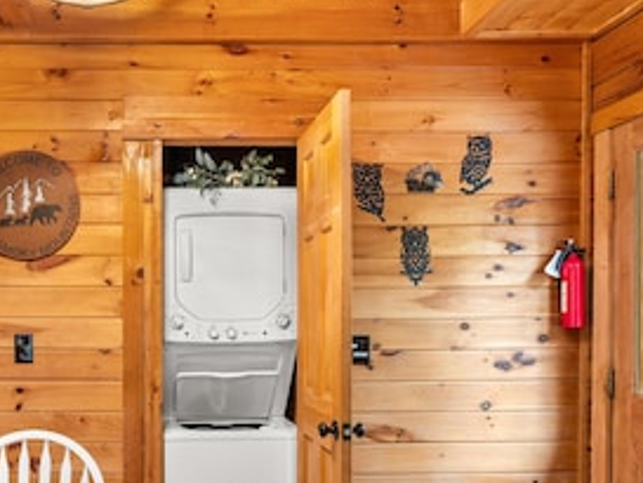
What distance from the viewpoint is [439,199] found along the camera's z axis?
3473 mm

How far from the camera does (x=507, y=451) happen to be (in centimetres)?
342

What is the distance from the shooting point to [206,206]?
3.37 metres

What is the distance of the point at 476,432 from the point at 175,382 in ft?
4.29

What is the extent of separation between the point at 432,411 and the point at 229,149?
5.25ft

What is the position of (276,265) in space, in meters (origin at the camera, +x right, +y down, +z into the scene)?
(-0.21, 0.11, 3.42)

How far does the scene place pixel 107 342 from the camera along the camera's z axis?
307 cm

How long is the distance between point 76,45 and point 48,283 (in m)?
1.00

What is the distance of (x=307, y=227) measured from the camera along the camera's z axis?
3.17 meters

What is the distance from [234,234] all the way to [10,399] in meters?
1.19

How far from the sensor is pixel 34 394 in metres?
2.99

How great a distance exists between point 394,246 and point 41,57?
1.68m

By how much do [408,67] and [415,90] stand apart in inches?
4.1

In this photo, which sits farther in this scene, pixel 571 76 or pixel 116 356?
pixel 571 76

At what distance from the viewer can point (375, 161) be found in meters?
3.43

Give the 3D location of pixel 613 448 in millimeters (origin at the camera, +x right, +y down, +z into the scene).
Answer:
(1137, 841, 3317)

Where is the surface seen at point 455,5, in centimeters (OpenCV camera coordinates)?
(52, -96, 352)

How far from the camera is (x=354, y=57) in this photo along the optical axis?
3.47m

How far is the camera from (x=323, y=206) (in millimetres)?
2888
